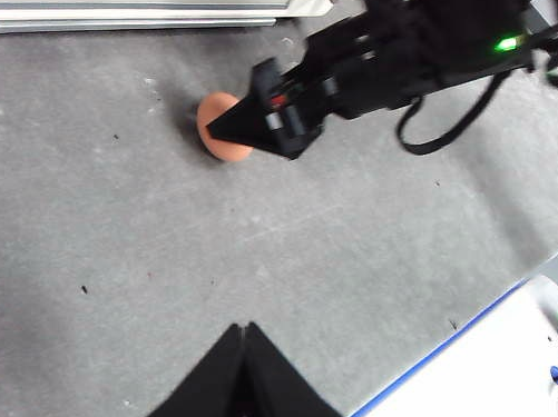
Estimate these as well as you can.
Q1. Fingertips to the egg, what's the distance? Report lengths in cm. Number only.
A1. 28.5

